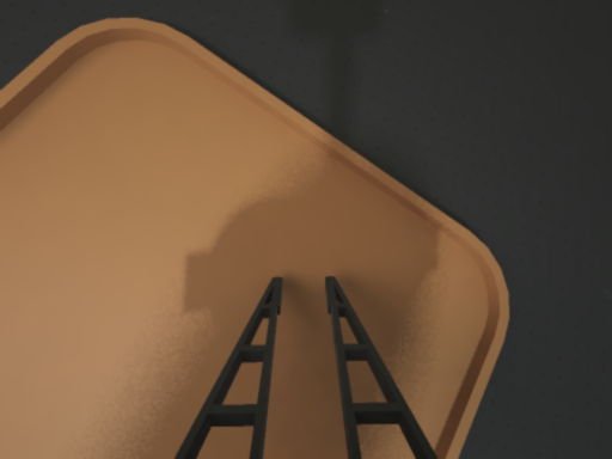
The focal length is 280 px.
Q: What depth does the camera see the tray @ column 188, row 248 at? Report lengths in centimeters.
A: The tray @ column 188, row 248 sits about 15.4 cm away.
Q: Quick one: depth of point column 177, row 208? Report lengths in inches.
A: The camera is 6.2 in from point column 177, row 208.
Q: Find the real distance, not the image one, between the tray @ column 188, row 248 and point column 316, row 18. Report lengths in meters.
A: Approximately 0.181 m.
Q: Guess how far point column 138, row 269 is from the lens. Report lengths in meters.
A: 0.148 m.
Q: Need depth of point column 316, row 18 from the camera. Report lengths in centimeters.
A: 19.9 cm from the camera.
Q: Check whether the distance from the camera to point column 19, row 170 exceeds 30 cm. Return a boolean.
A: false
